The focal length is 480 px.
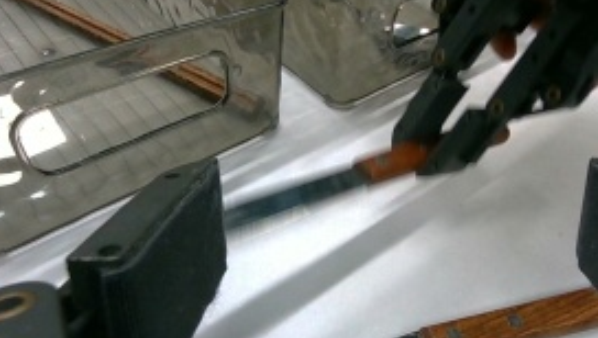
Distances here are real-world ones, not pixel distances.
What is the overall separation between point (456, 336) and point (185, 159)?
0.471ft

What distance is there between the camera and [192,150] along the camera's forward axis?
0.234m

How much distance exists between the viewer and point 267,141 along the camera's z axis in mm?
259

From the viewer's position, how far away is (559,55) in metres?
0.158

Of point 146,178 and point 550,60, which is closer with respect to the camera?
point 550,60

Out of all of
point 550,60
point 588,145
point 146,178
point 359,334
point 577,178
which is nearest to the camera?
point 550,60

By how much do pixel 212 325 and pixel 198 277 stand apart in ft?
0.344

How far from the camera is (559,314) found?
0.179 m

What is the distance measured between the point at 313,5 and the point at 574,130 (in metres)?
0.179

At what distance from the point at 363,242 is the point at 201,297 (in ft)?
0.436

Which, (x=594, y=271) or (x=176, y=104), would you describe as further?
(x=176, y=104)

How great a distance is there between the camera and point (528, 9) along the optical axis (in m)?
0.188

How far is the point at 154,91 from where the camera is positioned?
0.277 meters

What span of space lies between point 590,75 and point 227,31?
0.141 m

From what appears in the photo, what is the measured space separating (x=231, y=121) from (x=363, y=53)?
82 millimetres

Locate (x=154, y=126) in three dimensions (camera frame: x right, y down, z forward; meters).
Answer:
(-0.073, -0.022, 0.258)

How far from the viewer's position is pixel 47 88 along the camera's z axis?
0.172m

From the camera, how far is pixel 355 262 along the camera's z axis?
208 millimetres

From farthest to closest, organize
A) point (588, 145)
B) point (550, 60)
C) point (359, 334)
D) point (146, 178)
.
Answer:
point (588, 145), point (146, 178), point (359, 334), point (550, 60)

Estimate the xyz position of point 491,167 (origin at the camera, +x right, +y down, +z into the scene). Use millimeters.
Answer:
(106, 0, 253)

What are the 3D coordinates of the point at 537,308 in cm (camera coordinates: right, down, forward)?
(9.5, 5.6, 18.0)

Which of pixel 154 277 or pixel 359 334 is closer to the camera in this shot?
pixel 154 277

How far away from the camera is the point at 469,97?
0.976 ft
